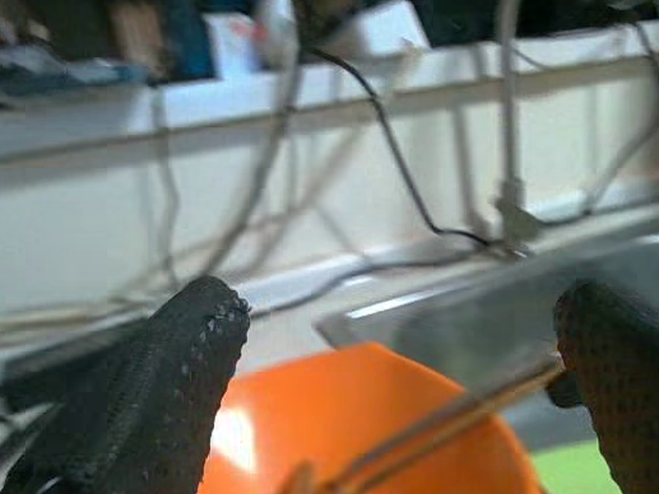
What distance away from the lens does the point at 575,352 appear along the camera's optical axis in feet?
0.298

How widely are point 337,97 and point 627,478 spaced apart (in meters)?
0.496

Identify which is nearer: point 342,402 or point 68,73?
point 342,402

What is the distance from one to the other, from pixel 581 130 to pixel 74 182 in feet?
2.016

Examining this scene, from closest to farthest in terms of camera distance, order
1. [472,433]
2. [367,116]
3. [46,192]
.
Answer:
[472,433] < [46,192] < [367,116]

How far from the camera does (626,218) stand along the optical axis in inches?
26.13

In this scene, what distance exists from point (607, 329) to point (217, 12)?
0.549 m

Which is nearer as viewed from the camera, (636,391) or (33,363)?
(636,391)

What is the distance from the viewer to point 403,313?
0.503 m

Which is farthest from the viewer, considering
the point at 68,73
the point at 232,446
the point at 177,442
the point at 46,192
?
the point at 46,192

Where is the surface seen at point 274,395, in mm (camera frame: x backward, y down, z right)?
(-303, 88, -32)

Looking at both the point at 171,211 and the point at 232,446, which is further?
the point at 171,211

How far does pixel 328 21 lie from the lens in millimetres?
545

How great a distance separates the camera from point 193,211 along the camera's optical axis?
1.731 ft

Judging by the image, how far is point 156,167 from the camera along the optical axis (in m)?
0.510

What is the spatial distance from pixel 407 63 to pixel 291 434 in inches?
15.70

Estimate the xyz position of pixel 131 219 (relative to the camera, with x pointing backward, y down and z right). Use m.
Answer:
(-0.511, -0.026, -0.192)

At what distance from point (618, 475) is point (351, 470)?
195 millimetres

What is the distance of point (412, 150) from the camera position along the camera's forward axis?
0.601m

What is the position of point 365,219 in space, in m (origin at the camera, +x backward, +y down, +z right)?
(-0.599, -0.031, 0.042)

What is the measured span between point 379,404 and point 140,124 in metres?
0.340

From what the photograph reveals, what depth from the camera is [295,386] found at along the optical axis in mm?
306

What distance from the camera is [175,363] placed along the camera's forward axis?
0.237 ft
